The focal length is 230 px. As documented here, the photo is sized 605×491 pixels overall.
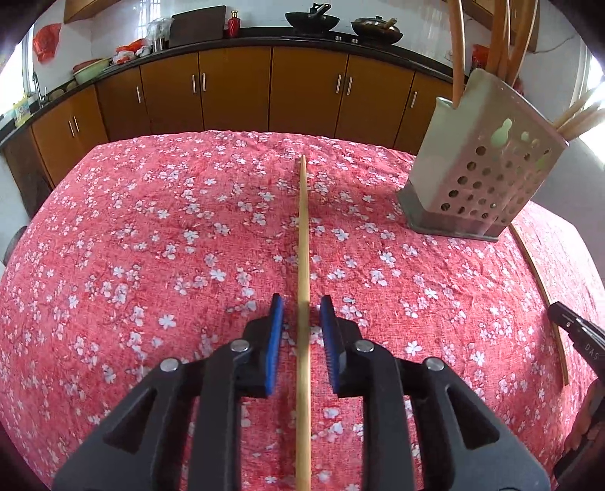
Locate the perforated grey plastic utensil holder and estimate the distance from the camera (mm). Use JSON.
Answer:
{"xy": [480, 177], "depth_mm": 132}

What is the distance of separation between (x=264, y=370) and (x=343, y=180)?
0.187 meters

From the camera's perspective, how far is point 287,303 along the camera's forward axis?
132 millimetres

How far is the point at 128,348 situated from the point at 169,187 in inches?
5.76

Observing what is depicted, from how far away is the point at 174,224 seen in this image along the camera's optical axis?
160 millimetres

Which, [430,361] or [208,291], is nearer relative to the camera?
[430,361]

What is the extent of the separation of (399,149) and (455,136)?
1.372 metres

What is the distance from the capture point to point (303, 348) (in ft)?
0.375

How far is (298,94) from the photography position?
1.022 metres

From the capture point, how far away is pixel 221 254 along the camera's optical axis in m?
0.147

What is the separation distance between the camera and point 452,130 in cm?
12.0

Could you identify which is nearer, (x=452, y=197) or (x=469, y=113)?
(x=469, y=113)

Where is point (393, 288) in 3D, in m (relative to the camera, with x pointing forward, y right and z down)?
(0.144, 0.061, 0.028)

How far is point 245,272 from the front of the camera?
0.141 meters

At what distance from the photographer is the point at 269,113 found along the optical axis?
43.28 inches

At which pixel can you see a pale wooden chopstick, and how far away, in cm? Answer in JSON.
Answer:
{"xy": [303, 264], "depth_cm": 14.6}

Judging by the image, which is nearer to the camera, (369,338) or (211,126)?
(369,338)

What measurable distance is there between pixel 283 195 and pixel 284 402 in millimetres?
154

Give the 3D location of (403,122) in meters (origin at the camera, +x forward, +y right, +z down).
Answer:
(1.127, 0.594, -0.727)
